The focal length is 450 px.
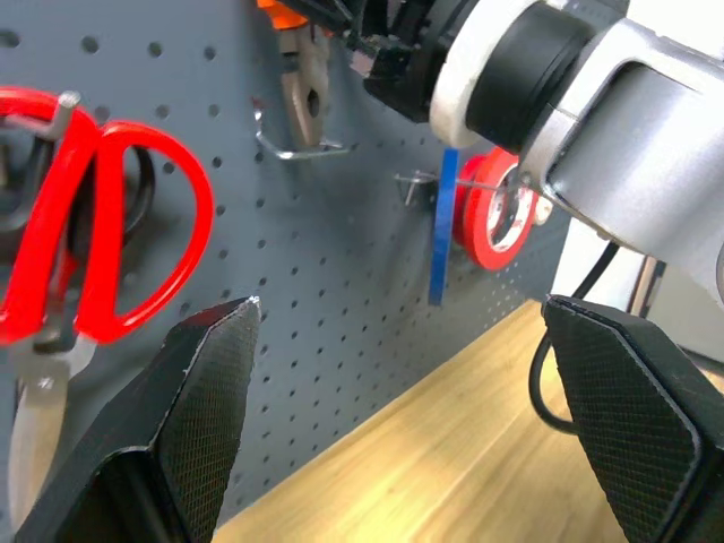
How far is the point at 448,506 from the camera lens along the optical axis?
34.3cm

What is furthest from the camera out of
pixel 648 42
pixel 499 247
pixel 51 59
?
pixel 499 247

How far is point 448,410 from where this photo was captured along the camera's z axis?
0.434 meters

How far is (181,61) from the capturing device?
7.45 inches

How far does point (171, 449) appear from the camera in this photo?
0.200 feet

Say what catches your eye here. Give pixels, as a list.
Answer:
- wire hook (287, 154)

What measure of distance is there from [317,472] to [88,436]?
33.6 centimetres

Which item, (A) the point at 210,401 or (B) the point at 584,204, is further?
(B) the point at 584,204

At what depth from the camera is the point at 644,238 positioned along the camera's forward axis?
13.5 cm

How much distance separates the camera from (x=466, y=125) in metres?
0.166

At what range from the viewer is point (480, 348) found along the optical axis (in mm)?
528

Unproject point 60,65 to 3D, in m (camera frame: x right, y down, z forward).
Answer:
(-0.107, -0.074, 0.157)

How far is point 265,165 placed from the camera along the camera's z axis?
0.772ft

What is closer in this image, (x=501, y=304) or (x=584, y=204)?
(x=584, y=204)

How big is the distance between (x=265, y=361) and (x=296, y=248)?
7.9 centimetres

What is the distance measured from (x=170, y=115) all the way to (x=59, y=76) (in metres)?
0.043

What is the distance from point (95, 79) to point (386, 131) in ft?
0.570

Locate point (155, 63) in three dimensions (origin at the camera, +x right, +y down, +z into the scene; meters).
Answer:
(-0.085, -0.086, 0.182)
